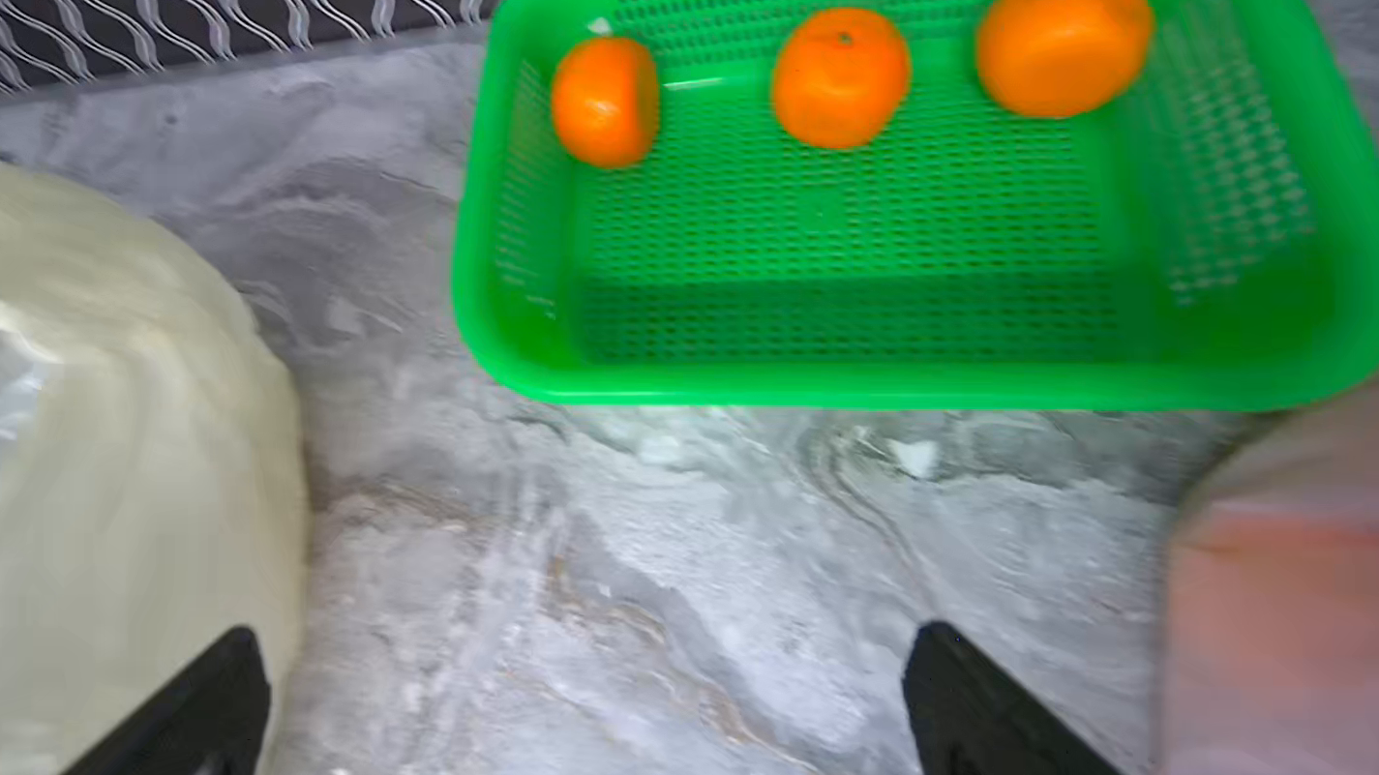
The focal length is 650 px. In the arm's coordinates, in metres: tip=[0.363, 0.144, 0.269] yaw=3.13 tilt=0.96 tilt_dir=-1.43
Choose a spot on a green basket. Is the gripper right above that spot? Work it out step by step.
Green basket: pixel (1166, 250)
Going straight down, the gripper lands at: (704, 661)
Offset right in the picture: about 0.247 m
Offset up in the picture: about 0.176 m
Picture right, in the arm's axes = (cos(yaw), sin(yaw)) = (cos(3.13), sin(3.13)) = (-1.000, 0.012)
Picture up, in the arm's axes = (-sin(yaw), cos(yaw)) = (-0.012, -1.000)
Move = offset right * picture right + offset up * picture up = 0.247 * (-1.000, 0.012) + 0.176 * (-0.012, -1.000) = (-0.249, -0.173) m
Target = tip + move = (0.363, 0.144) + (-0.249, -0.173) = (0.114, -0.029) m
Length of the move = sqrt((-0.249)^2 + (-0.173)^2) = 0.303 m
Lined up (within 0.02 m)? 0.303 >= 0.02, so no
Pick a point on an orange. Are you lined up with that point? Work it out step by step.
Orange: pixel (1063, 36)
Going straight down, the gripper lands at: (704, 661)
Offset right in the picture: about 0.205 m
Offset up in the picture: about 0.268 m
Picture right, in the arm's axes = (cos(yaw), sin(yaw)) = (cos(3.13), sin(3.13)) = (-1.000, 0.012)
Picture up, in the arm's axes = (-sin(yaw), cos(yaw)) = (-0.012, -1.000)
Move = offset right * picture right + offset up * picture up = 0.205 * (-1.000, 0.012) + 0.268 * (-0.012, -1.000) = (-0.208, -0.266) m
Target = tip + move = (0.363, 0.144) + (-0.208, -0.266) = (0.155, -0.122) m
Length of the move = sqrt((-0.208)^2 + (-0.266)^2) = 0.338 m
Lined up (within 0.02 m)? 0.338 >= 0.02, so no
